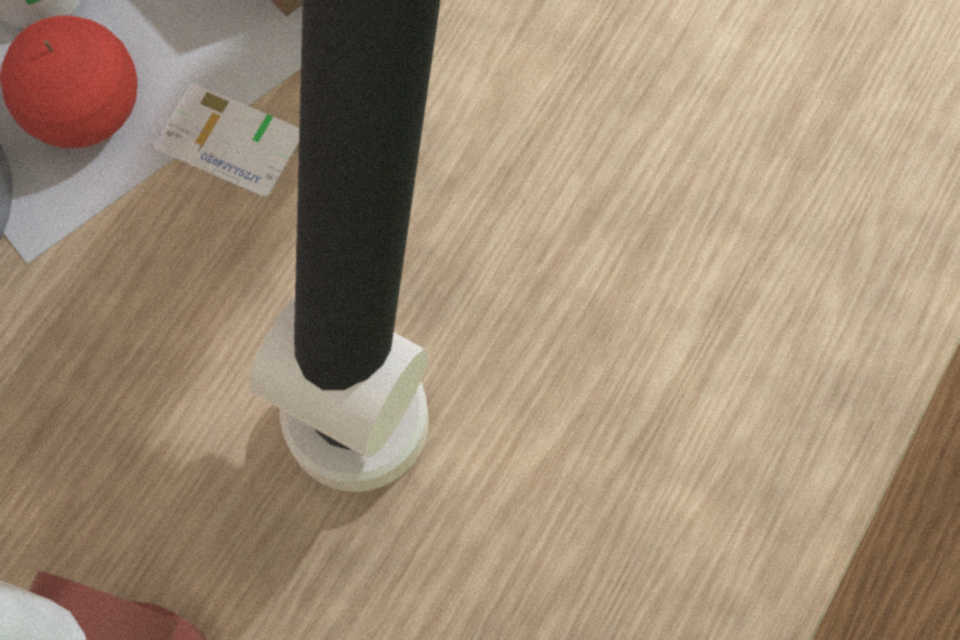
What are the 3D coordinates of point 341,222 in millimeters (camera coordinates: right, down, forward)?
(-59, -41, 567)

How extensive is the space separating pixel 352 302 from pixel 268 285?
0.800ft

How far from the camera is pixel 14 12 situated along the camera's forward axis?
34.84 inches

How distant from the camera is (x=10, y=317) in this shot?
0.841 meters

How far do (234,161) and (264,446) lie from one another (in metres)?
0.194

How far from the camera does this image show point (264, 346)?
69.2 centimetres

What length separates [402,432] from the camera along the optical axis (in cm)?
77.9

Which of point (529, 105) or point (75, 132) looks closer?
point (75, 132)

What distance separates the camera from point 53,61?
32.02 inches

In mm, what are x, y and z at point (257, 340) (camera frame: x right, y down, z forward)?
(-139, 13, 835)

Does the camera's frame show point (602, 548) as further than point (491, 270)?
No

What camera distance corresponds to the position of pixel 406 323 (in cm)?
83.9

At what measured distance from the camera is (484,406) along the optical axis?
82.0cm

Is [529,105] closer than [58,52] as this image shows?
No

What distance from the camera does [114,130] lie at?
0.853 m

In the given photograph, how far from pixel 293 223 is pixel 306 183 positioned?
0.303 m

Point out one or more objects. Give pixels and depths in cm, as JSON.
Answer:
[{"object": "card", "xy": [228, 139], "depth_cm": 88.0}]

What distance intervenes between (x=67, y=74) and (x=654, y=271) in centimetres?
38.4
